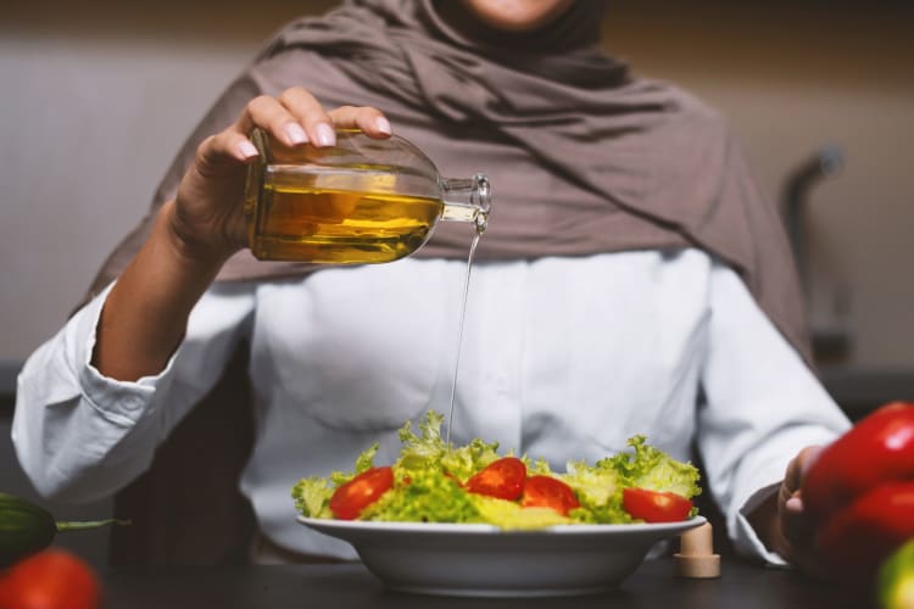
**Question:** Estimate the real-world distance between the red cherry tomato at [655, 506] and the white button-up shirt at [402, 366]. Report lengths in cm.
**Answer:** About 45.2 cm apart.

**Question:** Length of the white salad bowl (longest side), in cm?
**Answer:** My estimate is 23.2 cm.

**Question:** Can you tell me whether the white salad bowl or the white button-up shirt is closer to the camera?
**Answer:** Pretty sure it's the white salad bowl.

